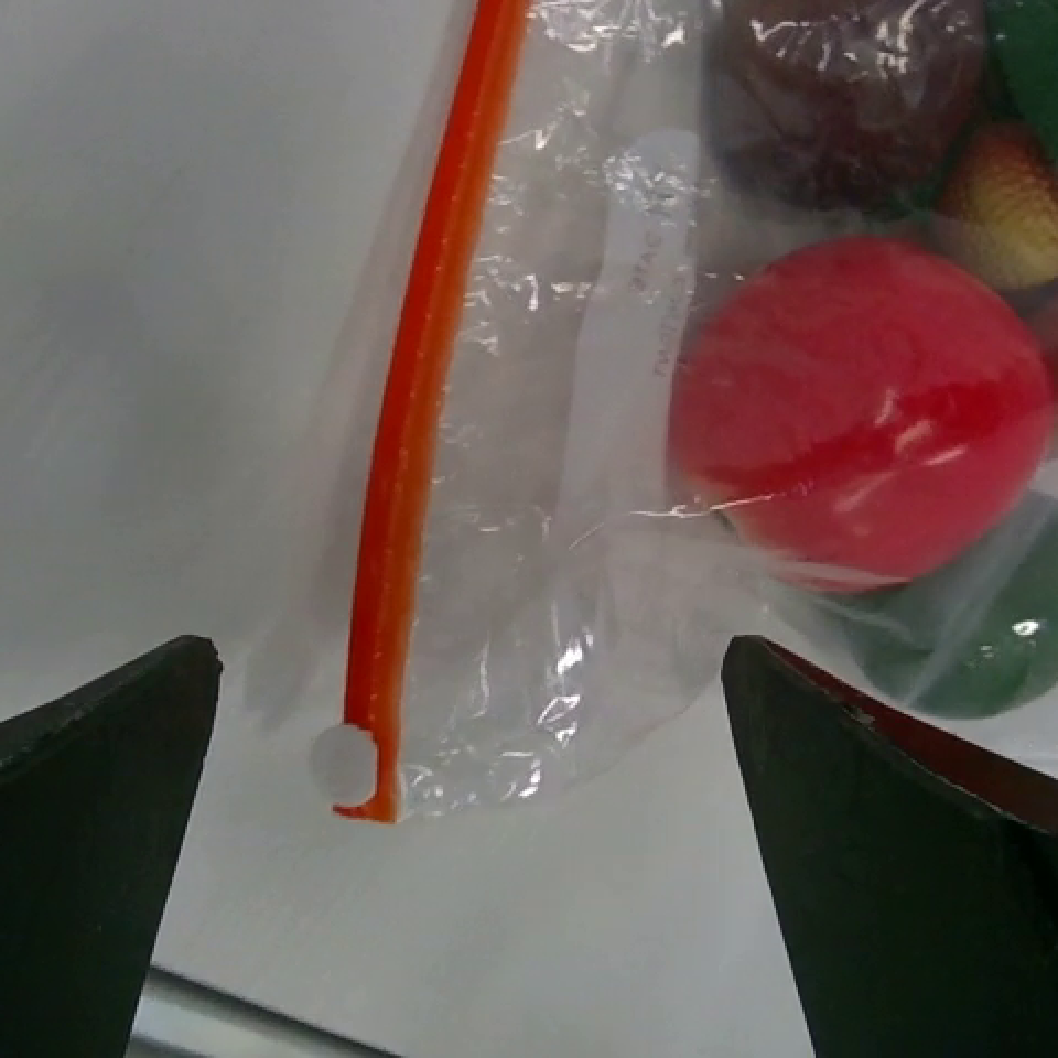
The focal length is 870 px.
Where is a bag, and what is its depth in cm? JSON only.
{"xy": [794, 342], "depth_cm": 17.7}
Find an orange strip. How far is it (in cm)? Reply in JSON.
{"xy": [404, 452], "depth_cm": 18.5}
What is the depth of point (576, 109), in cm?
19.8
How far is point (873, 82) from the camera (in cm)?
18.4
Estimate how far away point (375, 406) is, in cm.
18.7
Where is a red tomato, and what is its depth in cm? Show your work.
Location: (865, 402)
Edge pixels: (741, 532), (987, 286)
Span in pixels = √((987 − 741)² + (532 − 286)²) = 348 px
Actual span ≈ 7.2 cm
Depth = focal length × actual span ÷ span in pixels = 870 × 7.2 ÷ 348 = 18.0 cm
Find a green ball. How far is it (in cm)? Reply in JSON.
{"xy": [970, 640], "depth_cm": 23.3}
